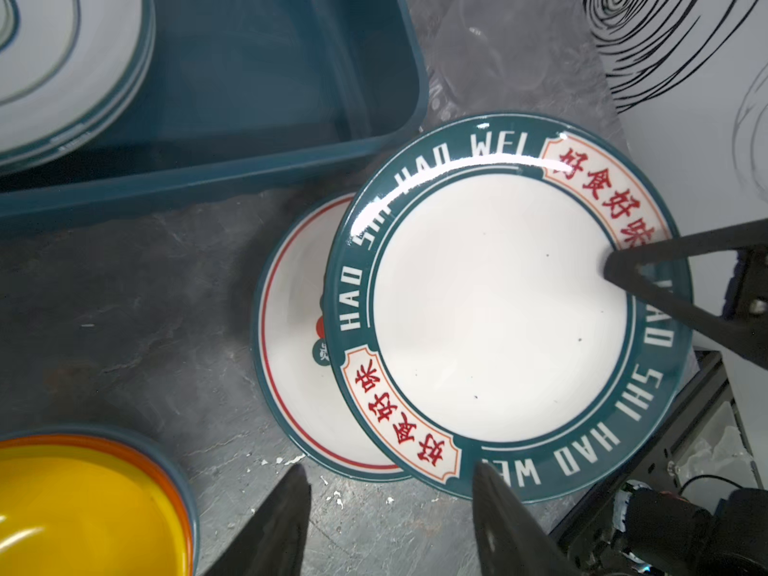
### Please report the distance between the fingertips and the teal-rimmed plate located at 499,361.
11.9 cm

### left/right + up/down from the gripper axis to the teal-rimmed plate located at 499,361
6.7 cm to the right, 3.3 cm down

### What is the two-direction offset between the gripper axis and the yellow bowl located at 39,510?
14.2 cm to the left, 4.4 cm down

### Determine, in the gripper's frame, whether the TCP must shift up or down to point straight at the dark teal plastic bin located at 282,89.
up

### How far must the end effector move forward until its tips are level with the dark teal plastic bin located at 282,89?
21.8 cm

